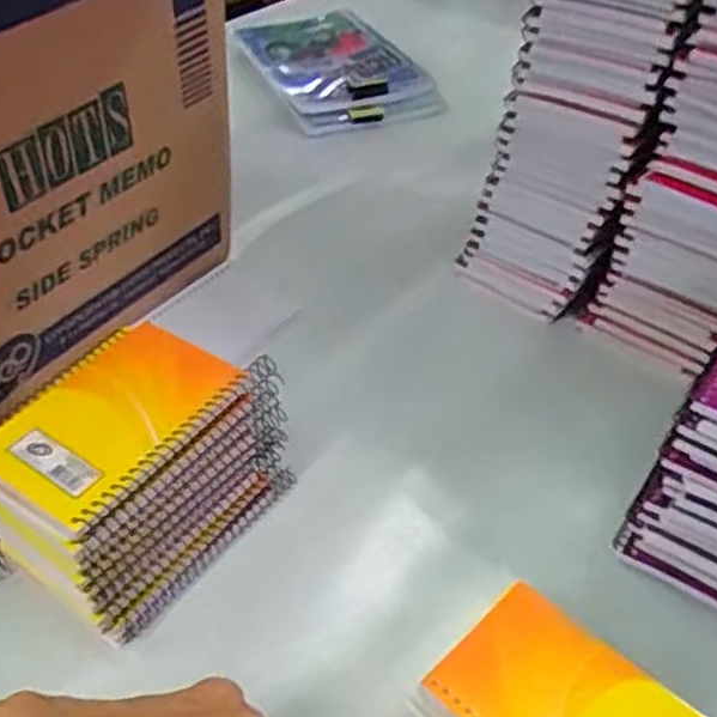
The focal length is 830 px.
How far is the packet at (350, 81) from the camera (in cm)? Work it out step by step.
Edges: (234, 34), (441, 109)
Physical span ≈ 25.1 cm
Apparent span = sqrt((441 - 234)^2 + (109 - 34)^2) = 220 px
Depth = focal length * physical span / apparent span = 830 * 25.1 / 220 = 94.7 cm
